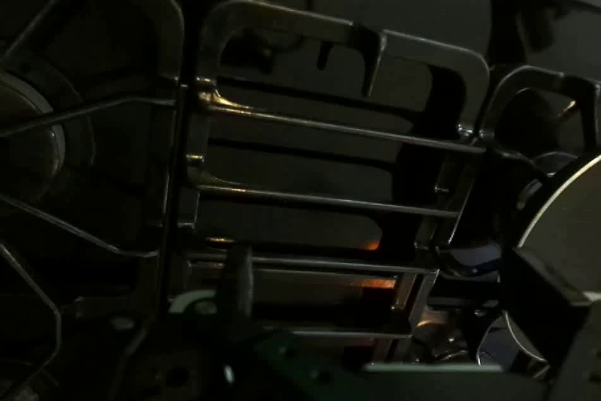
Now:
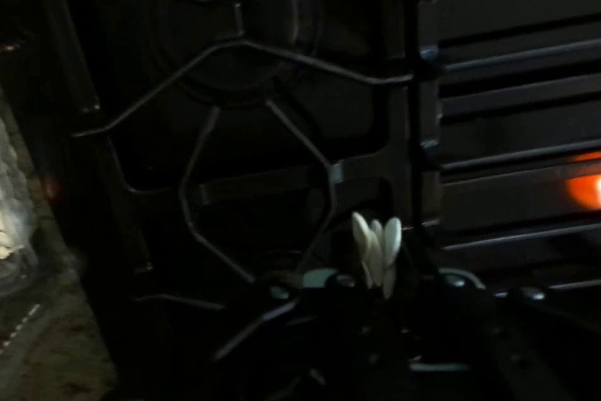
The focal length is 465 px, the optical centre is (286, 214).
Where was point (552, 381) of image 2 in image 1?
on the gripper
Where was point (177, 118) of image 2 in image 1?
out of view
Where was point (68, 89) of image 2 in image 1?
out of view
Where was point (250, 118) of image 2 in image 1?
out of view
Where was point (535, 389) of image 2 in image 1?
on the gripper
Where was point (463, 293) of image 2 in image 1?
on the gripper
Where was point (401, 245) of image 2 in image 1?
on the gripper
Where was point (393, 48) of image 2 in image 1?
[151, 214]
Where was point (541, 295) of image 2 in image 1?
on the gripper
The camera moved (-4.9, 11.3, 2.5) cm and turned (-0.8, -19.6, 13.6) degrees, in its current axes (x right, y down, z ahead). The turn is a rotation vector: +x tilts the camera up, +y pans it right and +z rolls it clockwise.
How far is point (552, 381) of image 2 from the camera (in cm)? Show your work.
In image 1: it moves with the camera, so can't triangulate
Depth by eye ~ 8.3 cm
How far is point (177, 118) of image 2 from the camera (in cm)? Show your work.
In image 1: out of view, so can't triangulate
Depth by eye ~ 32.9 cm
